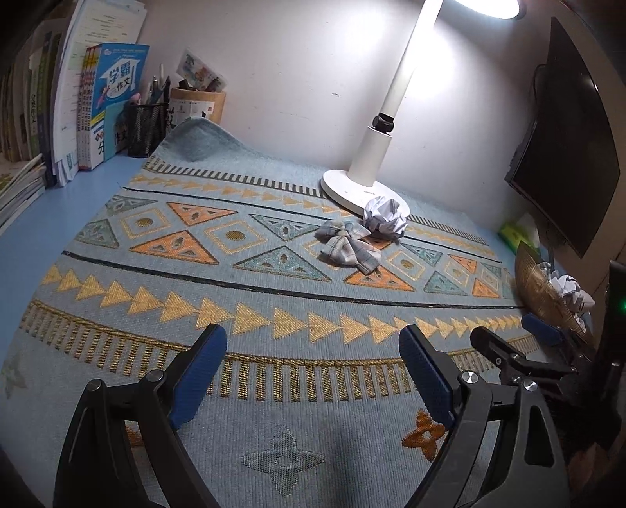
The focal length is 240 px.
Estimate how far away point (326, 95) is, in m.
0.354
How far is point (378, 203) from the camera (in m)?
0.285
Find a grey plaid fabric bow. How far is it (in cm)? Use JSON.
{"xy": [346, 244], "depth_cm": 24.3}
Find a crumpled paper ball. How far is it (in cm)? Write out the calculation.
Location: (385, 217)
Edges: (379, 233), (393, 198)
Apparent span = √((393 - 379)² + (233 - 198)²) = 38 px
Physical span ≈ 4.6 cm
Distance from the camera = focal length × physical span / apparent span = 240 × 4.6 / 38 = 29.1 cm
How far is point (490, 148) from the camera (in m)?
0.416
